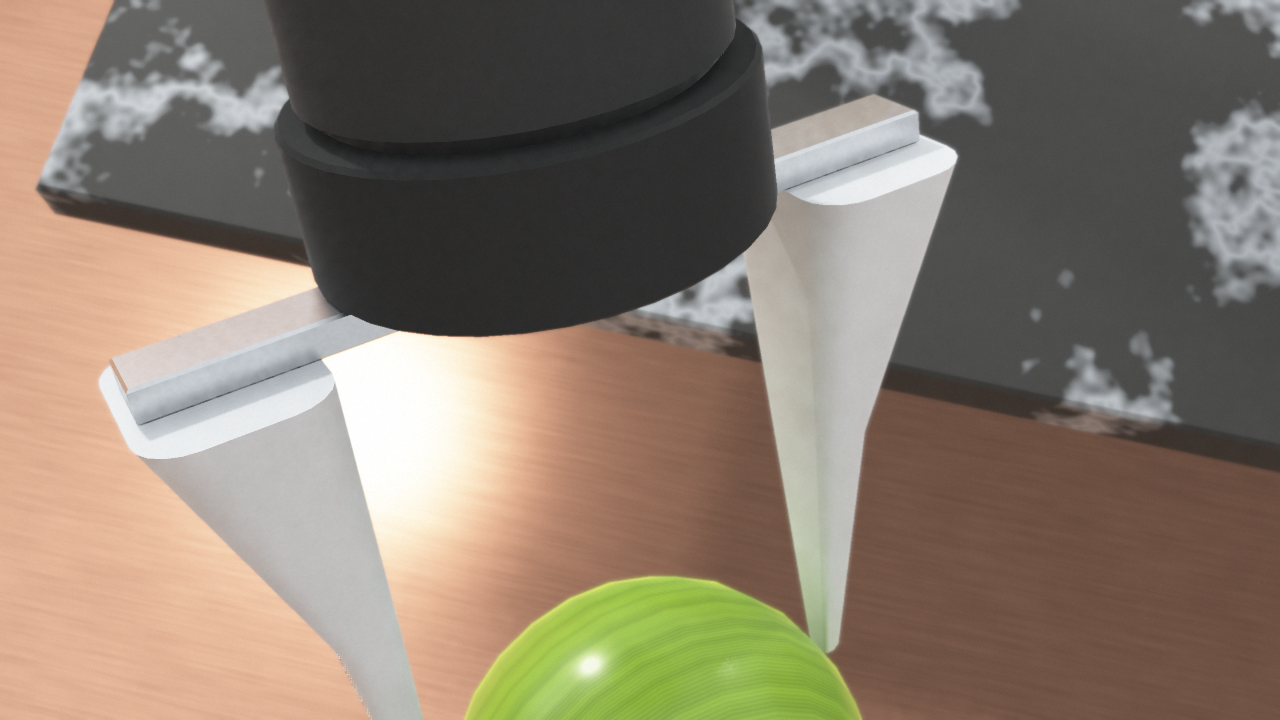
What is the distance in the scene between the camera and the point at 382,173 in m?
0.198

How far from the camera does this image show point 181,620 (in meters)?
1.213

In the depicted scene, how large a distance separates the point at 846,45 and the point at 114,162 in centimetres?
33.5

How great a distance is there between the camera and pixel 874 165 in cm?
25.3

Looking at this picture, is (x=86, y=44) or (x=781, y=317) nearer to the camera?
(x=781, y=317)

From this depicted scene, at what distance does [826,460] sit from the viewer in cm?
27.3

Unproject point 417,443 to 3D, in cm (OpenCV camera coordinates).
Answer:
(-18.5, 6.9, 126.5)

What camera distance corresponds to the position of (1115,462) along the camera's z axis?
1.254m

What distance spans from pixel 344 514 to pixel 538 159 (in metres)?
0.063

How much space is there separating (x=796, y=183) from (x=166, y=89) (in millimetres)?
514

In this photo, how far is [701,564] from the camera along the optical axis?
4.022ft

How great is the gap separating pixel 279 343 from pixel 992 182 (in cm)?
50.7

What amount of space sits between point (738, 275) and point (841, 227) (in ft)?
1.357

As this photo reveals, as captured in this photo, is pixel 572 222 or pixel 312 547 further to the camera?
pixel 312 547

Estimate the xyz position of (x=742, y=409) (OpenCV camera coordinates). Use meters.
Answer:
(0.086, 0.041, 1.274)

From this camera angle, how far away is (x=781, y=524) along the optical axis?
4.060 ft

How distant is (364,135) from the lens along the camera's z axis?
7.89 inches

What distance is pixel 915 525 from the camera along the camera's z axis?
1236 mm

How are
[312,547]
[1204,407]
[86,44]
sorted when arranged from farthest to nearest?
[86,44]
[1204,407]
[312,547]

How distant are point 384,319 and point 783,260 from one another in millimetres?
77

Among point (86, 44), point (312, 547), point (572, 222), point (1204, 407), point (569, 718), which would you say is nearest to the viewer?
point (572, 222)

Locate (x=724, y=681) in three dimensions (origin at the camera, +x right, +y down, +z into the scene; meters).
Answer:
(0.015, 0.055, 0.262)
